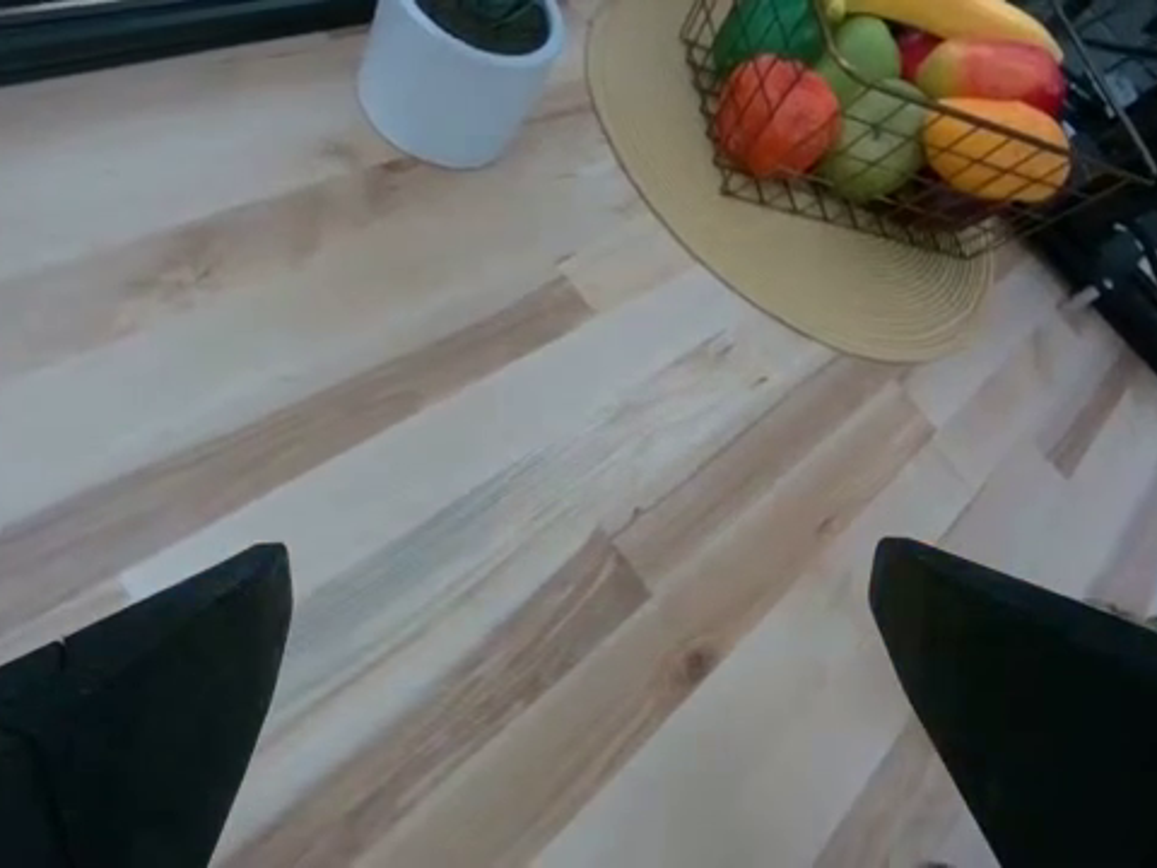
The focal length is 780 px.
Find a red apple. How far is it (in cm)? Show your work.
Location: (972, 68)
Opposite edges: (924, 62), (1065, 83)
Apparent span = sqrt((1065 - 924)^2 + (83 - 62)^2) = 143 px
Physical span ≈ 9.1 cm
Depth = focal length * physical span / apparent span = 780 * 9.1 / 143 = 49.6 cm
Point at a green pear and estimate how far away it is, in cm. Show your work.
Location: (871, 165)
Opposite edges: (842, 122), (921, 163)
Apparent span = sqrt((921 - 842)^2 + (163 - 122)^2) = 89 px
Physical span ≈ 6.3 cm
Depth = focal length * physical span / apparent span = 780 * 6.3 / 89 = 55.2 cm
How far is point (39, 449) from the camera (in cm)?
28.9
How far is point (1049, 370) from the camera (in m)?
0.593
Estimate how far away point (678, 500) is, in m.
0.397
